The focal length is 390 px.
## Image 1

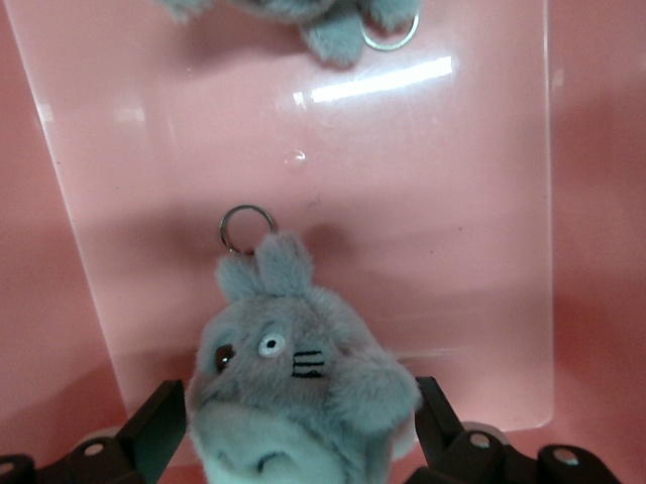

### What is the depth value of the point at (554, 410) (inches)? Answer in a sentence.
Its depth is about 7.5 inches.

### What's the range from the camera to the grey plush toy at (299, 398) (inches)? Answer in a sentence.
The camera is 4.9 inches from the grey plush toy at (299, 398).

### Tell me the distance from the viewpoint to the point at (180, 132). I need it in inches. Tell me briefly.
Looks like 6.6 inches.

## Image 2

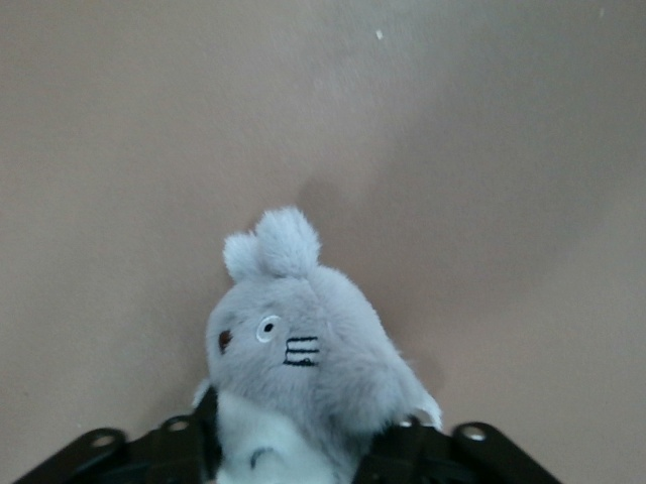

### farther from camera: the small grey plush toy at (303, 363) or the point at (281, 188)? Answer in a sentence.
The point at (281, 188), it's more distant.

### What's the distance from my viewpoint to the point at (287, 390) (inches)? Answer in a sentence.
It's about 4.7 inches away.

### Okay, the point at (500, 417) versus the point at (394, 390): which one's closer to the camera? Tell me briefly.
Should be the point at (394, 390).

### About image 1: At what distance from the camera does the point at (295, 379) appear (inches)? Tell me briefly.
Roughly 5.1 inches.

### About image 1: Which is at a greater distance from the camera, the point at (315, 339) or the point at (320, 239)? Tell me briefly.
The point at (320, 239).

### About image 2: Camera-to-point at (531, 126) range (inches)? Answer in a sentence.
The point at (531, 126) sits about 7.2 inches away.

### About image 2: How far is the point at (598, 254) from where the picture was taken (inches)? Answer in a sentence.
The depth is 7.5 inches.

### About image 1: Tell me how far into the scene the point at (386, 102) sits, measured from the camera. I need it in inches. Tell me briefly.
About 6.5 inches from the camera.

